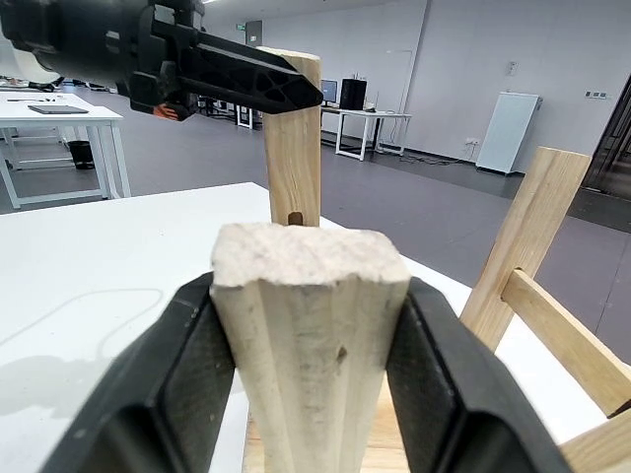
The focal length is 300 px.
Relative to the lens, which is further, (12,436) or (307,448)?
(12,436)

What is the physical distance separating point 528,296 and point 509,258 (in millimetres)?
32

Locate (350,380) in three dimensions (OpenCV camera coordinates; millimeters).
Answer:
(10, 37, 85)

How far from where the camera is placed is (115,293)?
0.385 metres

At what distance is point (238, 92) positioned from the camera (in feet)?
0.535

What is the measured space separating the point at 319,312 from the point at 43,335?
1.258 ft

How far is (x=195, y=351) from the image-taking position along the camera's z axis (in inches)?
2.37

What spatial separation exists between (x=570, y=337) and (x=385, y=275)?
0.568 feet

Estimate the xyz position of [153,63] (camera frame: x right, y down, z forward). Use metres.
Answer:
(-0.081, -0.095, 0.150)

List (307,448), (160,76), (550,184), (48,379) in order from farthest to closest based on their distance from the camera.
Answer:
(48,379)
(550,184)
(160,76)
(307,448)

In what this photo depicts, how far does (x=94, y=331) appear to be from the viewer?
32.6 centimetres

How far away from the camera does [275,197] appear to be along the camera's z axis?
20.3 centimetres

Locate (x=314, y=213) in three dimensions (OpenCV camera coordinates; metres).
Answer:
(-0.001, -0.028, 0.211)

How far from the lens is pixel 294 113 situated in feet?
0.580

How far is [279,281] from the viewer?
0.217 ft

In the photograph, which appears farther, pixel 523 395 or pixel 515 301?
pixel 515 301

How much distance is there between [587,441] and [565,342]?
0.057 m

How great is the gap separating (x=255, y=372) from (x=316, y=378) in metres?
0.017

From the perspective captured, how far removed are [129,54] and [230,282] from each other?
156mm

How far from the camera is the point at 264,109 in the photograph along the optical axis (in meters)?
0.170

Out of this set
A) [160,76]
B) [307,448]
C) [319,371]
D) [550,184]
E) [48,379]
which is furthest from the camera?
[48,379]

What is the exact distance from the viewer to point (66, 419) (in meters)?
0.241

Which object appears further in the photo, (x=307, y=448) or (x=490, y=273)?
(x=490, y=273)
